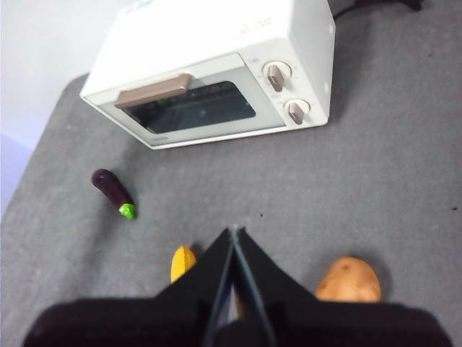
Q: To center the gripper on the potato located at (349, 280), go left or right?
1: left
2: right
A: 2: right
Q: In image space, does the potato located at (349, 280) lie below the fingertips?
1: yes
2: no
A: 1: yes
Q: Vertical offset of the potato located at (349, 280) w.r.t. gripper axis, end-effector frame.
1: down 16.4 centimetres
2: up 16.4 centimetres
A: 1: down 16.4 centimetres
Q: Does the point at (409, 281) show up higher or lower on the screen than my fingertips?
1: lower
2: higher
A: 1: lower
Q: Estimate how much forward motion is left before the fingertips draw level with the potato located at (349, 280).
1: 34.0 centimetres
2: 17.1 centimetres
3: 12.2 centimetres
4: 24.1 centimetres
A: 2: 17.1 centimetres
